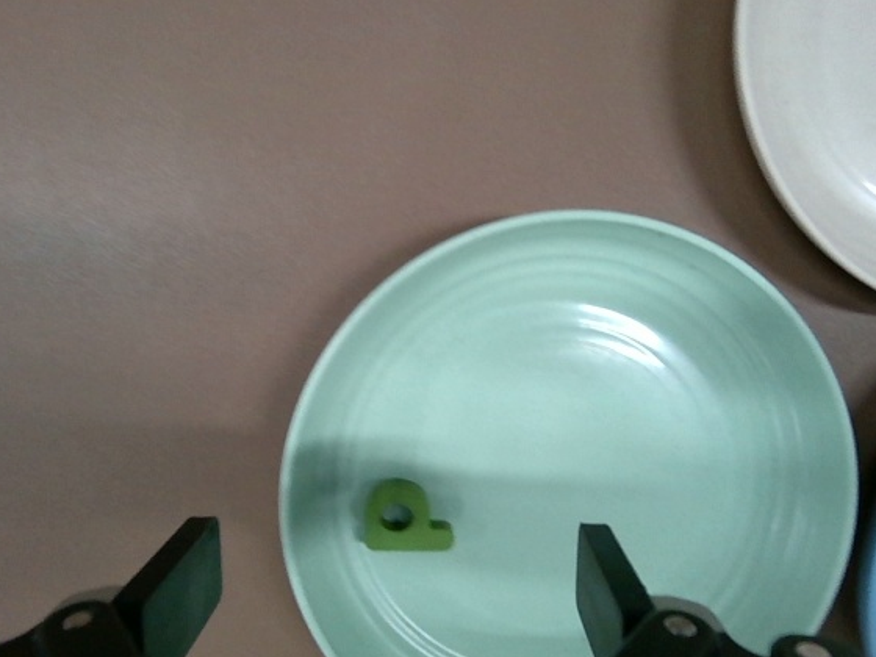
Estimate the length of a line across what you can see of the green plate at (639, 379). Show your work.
Real span ≈ 19.6 cm
Edge pixels: (279, 500), (844, 398)
Apparent span = sqrt((844 - 279)^2 + (500 - 398)^2) = 574 px
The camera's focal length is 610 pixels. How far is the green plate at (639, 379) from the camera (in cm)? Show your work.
Depth = focal length * real span / apparent span = 610 * 19.6 / 574 = 20.8 cm
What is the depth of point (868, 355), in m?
0.23
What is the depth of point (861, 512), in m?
0.24
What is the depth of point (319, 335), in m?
0.22
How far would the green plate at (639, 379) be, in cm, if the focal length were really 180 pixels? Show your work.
Depth = focal length * real span / apparent span = 180 * 19.6 / 574 = 6.1 cm
